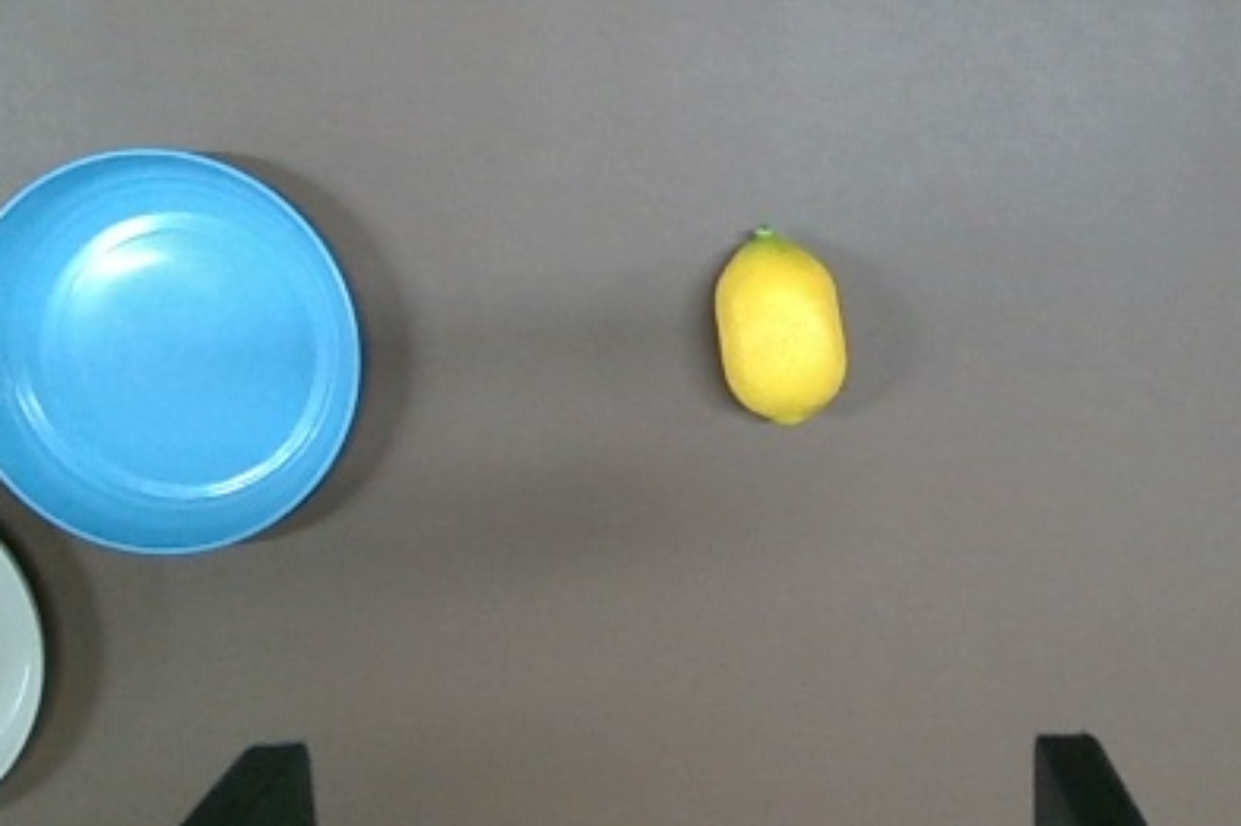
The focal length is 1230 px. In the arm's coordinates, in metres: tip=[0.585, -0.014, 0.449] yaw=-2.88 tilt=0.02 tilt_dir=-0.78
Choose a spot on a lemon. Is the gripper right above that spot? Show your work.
Lemon: at (774, 289)
Going straight down, the gripper lands at: (735, 354)
Gap right in the image ≈ 0.017 m
Gap up in the image ≈ 0.031 m
Image right, in the arm's axes = (cos(yaw), sin(yaw)) = (cos(-2.88), sin(-2.88)) = (-0.966, -0.259)
Image up, in the arm's axes = (-sin(yaw), cos(yaw)) = (0.259, -0.966)
Move = gap right × image right + gap up × image up = 0.017 × (-0.966, -0.259) + 0.031 × (0.259, -0.966) = (-0.008, -0.034) m
Target = tip + move = (0.585, -0.014) + (-0.008, -0.034) = (0.577, -0.048) m
Distance to move = √((-0.008)² + (-0.034)²) = 0.035 m
Lined up (within 0.02 m)? 0.035 ≥ 0.02, so no
